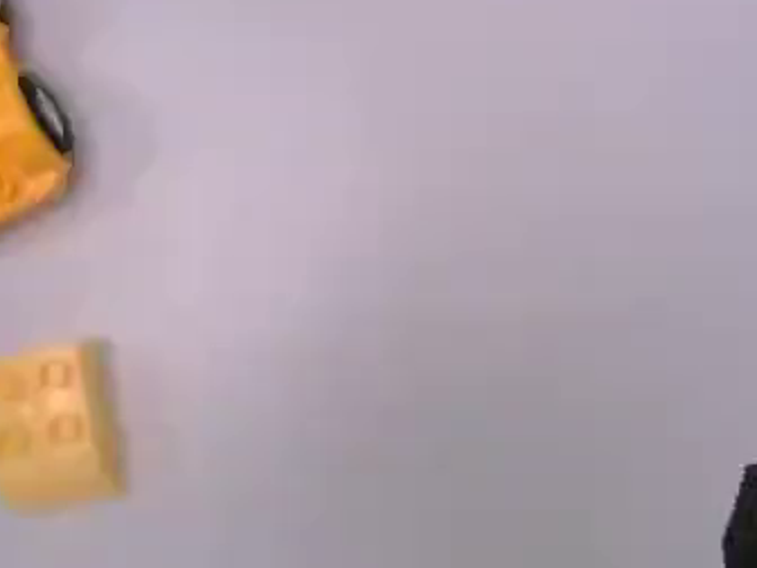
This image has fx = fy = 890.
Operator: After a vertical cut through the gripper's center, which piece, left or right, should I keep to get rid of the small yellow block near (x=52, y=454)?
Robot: right
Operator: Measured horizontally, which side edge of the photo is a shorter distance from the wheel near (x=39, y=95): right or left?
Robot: left
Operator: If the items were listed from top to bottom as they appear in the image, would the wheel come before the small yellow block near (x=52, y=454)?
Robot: yes
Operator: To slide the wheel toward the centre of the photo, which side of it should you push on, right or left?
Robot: left
